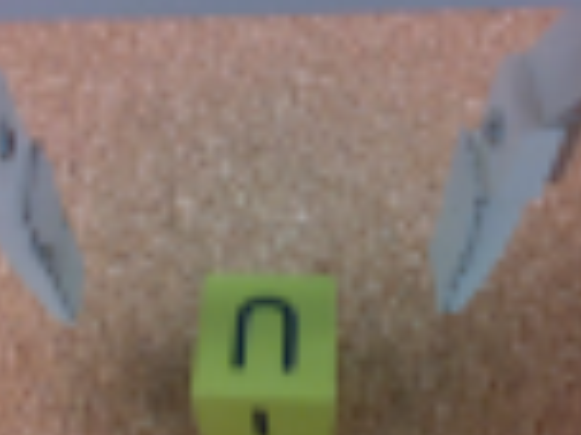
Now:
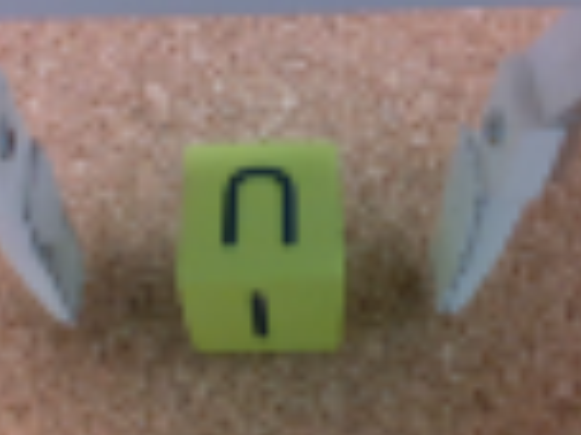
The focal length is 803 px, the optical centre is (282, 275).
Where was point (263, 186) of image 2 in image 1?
[269, 316]
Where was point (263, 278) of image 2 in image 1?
[265, 400]
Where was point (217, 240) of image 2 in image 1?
[228, 359]
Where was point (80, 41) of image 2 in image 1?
[121, 152]
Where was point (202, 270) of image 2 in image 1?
[213, 386]
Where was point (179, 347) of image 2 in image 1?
out of view
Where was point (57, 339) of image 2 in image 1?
[86, 427]
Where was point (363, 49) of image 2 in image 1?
[370, 171]
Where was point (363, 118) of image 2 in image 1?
[366, 236]
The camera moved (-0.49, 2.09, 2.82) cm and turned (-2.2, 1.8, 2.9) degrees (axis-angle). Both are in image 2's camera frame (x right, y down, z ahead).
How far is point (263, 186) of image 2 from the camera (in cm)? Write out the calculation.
Match in image 1: (269, 316)
Lens distortion: small
Corrected for the turn = (269, 316) rotated by (2.2, -1.8, -2.9) degrees = (245, 286)
Shift in y = 286 − 186 = 100 px
Pixels from centre = 286 − 275 = 11 px
Depth = (focal length × move down − pixels from centre × move ahead) ÷ shift = (803 × 2.09 − 11 × 2.82) ÷ 100 = (1678.27 − 31.02) ÷ 100 = 1647.25 ÷ 100 = 16.5 cm
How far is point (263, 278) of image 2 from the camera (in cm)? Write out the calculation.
Match in image 1: (265, 400)
Lens distortion: small
Corrected for the turn = (265, 400) rotated by (2.2, -1.8, -2.9) degrees = (245, 370)
Shift in y = 370 − 278 = 92 px
Pixels from centre = 370 − 275 = 95 px
Depth = (focal length × move down − pixels from centre × move ahead) ÷ shift = (803 × 2.09 − 95 × 2.82) ÷ 92 = (1678.27 − 267.9) ÷ 92 = 1410.37 ÷ 92 = 15.3 cm
